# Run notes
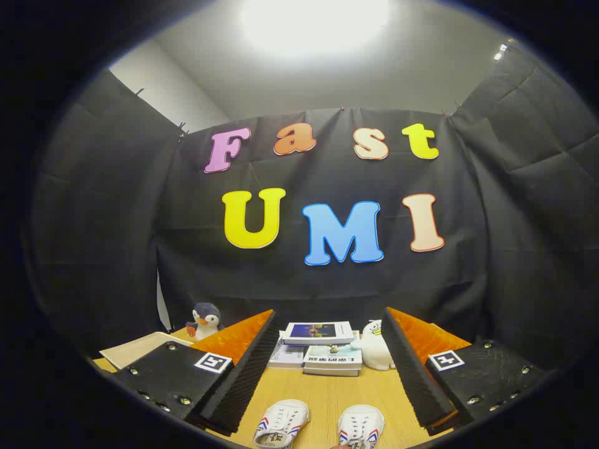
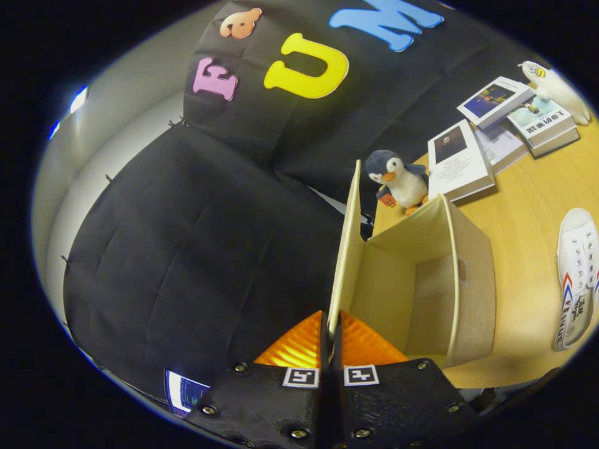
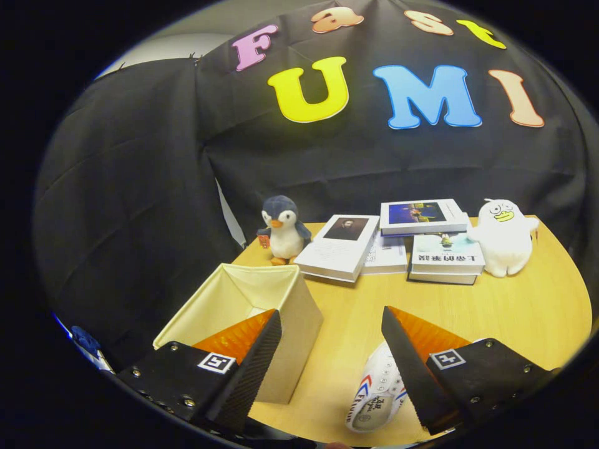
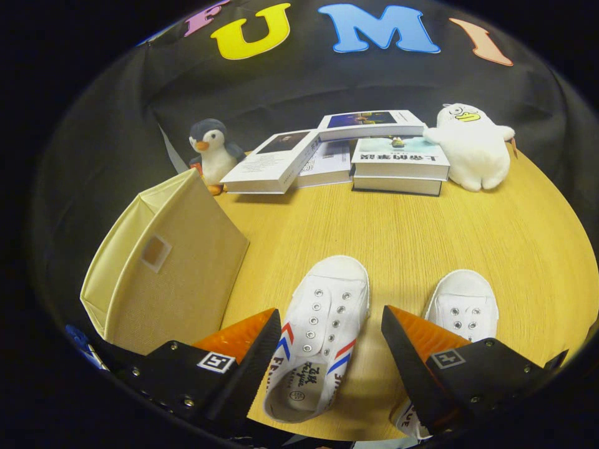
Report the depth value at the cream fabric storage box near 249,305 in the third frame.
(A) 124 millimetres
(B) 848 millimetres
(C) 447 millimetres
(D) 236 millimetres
(C)
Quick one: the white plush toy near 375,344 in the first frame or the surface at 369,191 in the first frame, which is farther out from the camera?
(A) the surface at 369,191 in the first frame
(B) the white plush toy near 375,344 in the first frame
(A)
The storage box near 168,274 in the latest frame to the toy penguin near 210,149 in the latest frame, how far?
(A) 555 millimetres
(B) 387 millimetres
(B)
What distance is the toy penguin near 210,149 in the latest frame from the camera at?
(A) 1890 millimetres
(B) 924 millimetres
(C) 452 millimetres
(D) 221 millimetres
(C)
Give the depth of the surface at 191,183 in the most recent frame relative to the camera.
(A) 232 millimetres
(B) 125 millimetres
(A)
